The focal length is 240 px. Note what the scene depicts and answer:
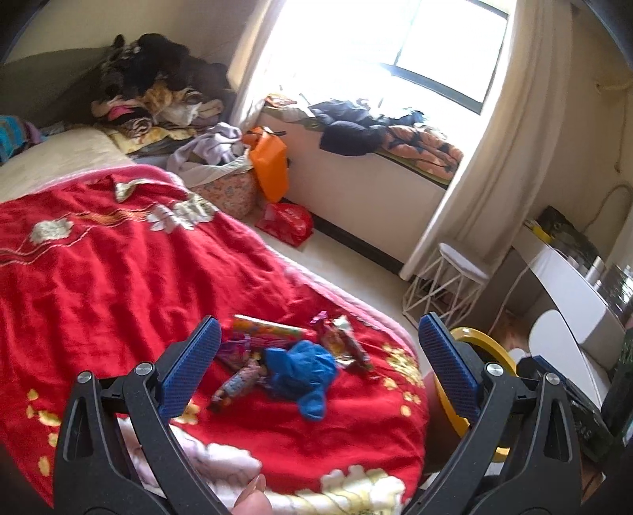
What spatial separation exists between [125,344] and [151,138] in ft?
4.776

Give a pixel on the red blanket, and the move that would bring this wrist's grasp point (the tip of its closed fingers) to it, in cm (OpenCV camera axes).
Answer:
(118, 277), offset (-24.6, -0.4, 9.7)

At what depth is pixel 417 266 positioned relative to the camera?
120.4 centimetres

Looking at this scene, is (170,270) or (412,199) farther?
(412,199)

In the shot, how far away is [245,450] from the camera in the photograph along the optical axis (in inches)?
5.66

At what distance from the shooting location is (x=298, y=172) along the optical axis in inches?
62.40

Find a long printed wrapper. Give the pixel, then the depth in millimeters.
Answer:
[269,329], 238 millimeters

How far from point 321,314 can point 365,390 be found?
0.365ft

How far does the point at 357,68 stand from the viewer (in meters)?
1.715

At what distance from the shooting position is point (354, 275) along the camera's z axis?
138.2cm

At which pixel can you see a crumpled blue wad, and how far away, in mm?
(304, 368), 215 mm

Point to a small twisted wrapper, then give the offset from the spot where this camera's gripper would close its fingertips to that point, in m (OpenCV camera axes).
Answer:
(237, 384), offset (-0.069, 0.080, 0.051)

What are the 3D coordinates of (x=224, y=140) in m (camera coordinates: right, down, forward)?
(-0.519, -0.634, 1.202)

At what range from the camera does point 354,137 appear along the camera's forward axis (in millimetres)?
1280

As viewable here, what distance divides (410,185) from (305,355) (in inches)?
51.45

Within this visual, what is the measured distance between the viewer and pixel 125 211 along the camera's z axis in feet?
1.099

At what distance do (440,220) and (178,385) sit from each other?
1.222 metres

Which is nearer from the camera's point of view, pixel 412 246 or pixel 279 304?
pixel 279 304

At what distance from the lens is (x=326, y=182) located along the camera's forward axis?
60.11 inches

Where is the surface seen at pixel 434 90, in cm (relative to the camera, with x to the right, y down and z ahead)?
(99.2, -135.5, 152.8)

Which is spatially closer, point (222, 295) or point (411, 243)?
point (222, 295)
